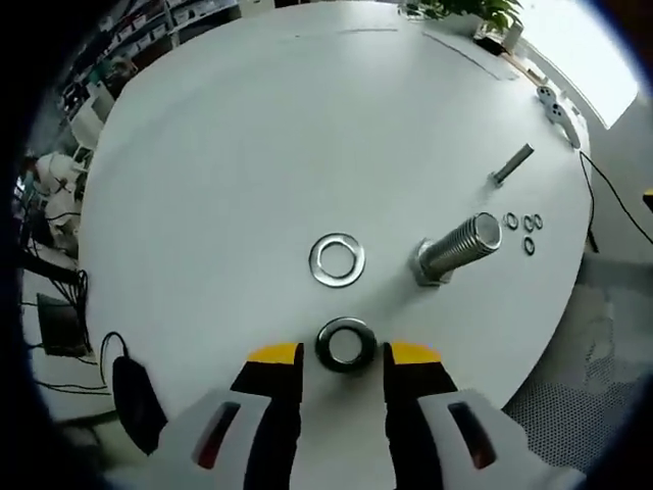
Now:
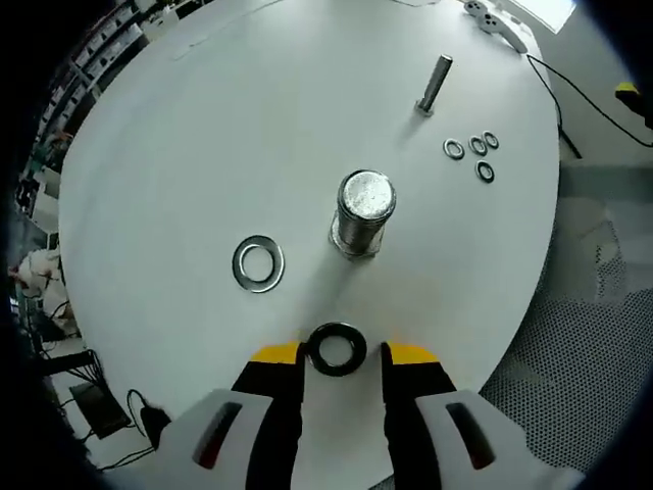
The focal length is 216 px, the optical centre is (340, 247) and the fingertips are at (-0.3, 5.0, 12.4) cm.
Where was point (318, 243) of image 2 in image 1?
[398, 261]
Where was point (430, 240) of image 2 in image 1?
[481, 287]
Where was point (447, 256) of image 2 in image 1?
[489, 304]
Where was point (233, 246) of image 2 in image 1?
[316, 234]
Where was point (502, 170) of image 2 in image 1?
[540, 248]
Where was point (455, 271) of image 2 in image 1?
[491, 318]
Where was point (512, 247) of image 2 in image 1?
[533, 313]
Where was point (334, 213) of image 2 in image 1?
[421, 242]
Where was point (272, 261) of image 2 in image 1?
[353, 263]
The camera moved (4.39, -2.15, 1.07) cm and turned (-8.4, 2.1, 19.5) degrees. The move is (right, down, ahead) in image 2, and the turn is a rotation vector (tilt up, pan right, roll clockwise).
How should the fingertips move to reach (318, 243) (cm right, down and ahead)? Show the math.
In image 1: (398, 261)
Lens distortion: small
With the camera's turn undone = (398, 261) rotated by (8.4, -2.1, -19.5) degrees = (386, 211)
Disparity in x = 386 - 318 = 68 px
Pixels from centre = 386 - 340 = 46 px
Depth = (focal length * move right - pixels from centre * move ahead) / disparity = (216 * 4.39 - 46 * 1.07) / 68 = (948.24 - 49.22) / 68 = 899.02 / 68 = 13.2 cm
Right of the camera = (x - centre x) * depth / focal length = (318 - 340) * 13.2 / 216 = -1.3 cm
Down from the camera = (y - centre y) * depth / focal length = (243 - 247) * 13.2 / 216 = -0.2 cm
Offset = (right, down, depth) - fingertips = (-1.3, -0.2, 13.2) - (-0.3, 5.0, 12.4) = (-1.0, -5.2, 0.8) cm
Would the fingertips close on that exact spot? no
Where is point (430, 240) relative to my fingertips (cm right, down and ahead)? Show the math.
In image 1: (481, 287)
Lens distortion: too large to triangulate
Depth ≈ 13.2 cm
Right of the camera ≈ 5.8 cm
Down from the camera ≈ -0.5 cm
Offset = (right, down, depth) - fingertips = (5.8, -0.5, 13.2) - (-0.3, 5.0, 12.4) = (6.1, -5.5, 0.8) cm
Would the fingertips close on that exact spot? no
